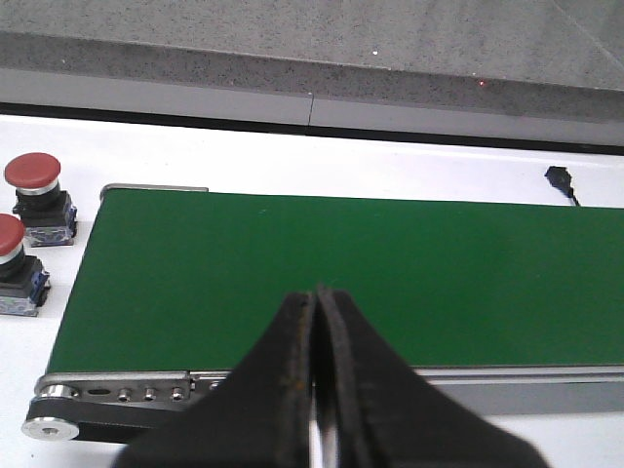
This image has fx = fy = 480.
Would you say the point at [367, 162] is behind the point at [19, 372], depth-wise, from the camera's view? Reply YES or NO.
YES
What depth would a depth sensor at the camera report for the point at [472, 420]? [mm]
approximately 63 mm
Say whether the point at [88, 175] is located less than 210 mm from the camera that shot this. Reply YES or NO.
NO
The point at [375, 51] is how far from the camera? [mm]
approximately 530 mm
